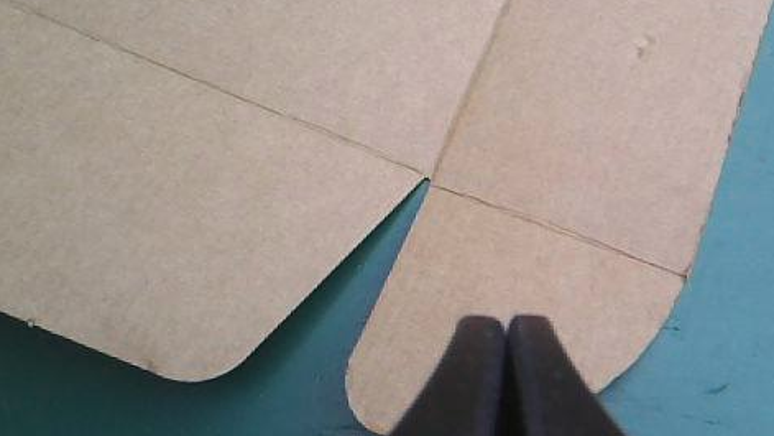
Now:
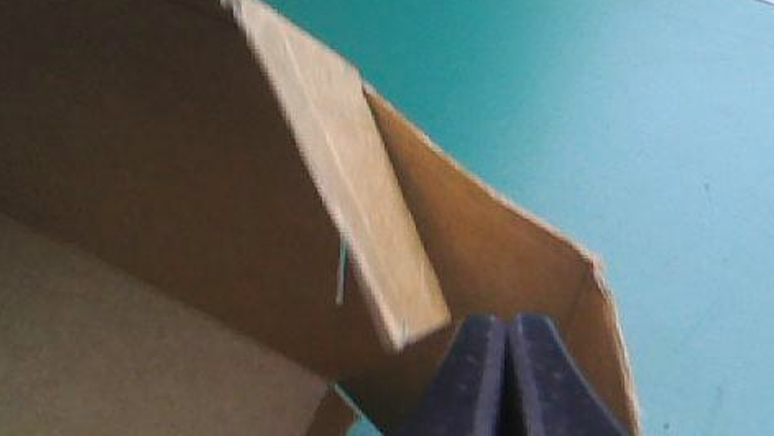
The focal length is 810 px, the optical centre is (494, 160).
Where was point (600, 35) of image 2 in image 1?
out of view
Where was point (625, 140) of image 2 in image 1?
out of view
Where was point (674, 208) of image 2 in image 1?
out of view
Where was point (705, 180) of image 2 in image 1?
out of view
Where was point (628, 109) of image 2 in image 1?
out of view
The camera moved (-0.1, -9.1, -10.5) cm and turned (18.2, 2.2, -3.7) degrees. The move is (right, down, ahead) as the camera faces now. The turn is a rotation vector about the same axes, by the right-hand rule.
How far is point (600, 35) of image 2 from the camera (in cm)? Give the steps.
In image 1: out of view, so can't triangulate
Depth by eye ≈ 64.6 cm
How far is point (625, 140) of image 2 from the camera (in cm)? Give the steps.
In image 1: out of view, so can't triangulate
Depth by eye ≈ 57.3 cm
